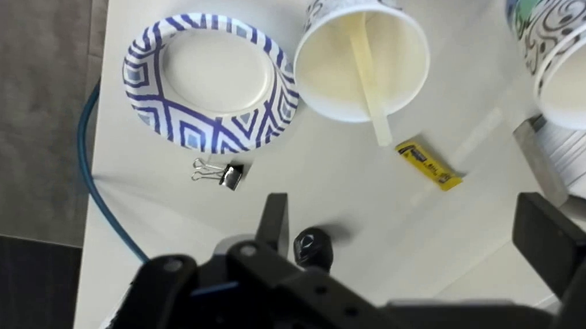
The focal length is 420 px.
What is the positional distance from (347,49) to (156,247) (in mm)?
502

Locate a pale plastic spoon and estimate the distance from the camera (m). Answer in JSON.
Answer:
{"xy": [369, 72], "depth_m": 0.282}

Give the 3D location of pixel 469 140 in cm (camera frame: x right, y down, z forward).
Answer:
(21.1, -2.8, 49.2)

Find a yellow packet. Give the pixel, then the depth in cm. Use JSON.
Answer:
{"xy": [429, 165], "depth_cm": 51.0}

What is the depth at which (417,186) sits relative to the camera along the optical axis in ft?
1.827

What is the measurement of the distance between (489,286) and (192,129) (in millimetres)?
626

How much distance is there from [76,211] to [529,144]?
2.273 meters

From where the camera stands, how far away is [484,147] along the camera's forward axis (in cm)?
50.1

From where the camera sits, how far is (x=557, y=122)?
0.289 metres

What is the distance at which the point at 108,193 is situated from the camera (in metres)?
0.561

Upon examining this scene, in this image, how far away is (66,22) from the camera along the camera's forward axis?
1.443 metres

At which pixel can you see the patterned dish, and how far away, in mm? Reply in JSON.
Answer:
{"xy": [216, 122], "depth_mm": 452}

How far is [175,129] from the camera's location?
0.433 metres

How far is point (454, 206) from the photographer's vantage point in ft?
1.941

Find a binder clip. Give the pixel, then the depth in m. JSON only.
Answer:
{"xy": [224, 173], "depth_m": 0.517}

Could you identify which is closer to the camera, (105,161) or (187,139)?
(187,139)

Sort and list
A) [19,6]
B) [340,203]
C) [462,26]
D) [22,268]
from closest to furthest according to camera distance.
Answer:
[462,26] → [340,203] → [19,6] → [22,268]

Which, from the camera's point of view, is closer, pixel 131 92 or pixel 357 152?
pixel 131 92

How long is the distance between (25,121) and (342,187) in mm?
1676

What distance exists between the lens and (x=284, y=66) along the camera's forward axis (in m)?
0.366

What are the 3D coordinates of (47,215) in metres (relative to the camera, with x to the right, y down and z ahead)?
(-1.248, 0.260, 2.275)
